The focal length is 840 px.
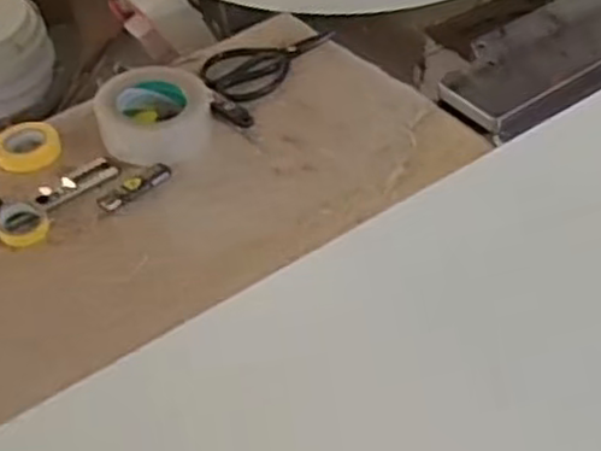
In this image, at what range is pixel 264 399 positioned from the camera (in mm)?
676

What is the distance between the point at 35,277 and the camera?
2.837 feet

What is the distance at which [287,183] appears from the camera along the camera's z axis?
0.936m

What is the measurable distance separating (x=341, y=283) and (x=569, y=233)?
215 millimetres

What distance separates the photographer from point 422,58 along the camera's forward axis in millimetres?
1740

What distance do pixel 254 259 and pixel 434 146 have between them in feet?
0.804

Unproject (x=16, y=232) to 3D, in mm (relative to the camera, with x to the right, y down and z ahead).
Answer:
(-278, 7, 895)

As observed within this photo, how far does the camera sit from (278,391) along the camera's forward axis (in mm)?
678

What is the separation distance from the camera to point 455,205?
0.733m

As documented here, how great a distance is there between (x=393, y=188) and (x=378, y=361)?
26.3 cm

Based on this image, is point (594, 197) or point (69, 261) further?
point (69, 261)

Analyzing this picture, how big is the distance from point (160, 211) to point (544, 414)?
46.1 cm

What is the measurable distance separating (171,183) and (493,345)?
0.421 m

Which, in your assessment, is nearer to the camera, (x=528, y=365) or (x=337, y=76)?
(x=528, y=365)

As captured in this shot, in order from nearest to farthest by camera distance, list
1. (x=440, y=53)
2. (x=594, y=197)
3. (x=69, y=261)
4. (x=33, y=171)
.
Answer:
(x=594, y=197) < (x=69, y=261) < (x=33, y=171) < (x=440, y=53)

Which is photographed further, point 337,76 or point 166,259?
point 337,76

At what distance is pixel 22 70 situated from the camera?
2.525 meters

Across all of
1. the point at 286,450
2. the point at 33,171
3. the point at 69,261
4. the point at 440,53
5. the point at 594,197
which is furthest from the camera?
the point at 440,53

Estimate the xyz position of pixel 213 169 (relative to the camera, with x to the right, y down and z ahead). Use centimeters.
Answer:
(-9.3, -6.2, 96.1)

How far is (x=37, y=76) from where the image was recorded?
2601mm

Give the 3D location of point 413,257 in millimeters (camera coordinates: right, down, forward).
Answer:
(97, 27, 712)

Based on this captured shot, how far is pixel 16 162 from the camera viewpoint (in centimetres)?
97.9

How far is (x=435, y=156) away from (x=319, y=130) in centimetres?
14.0
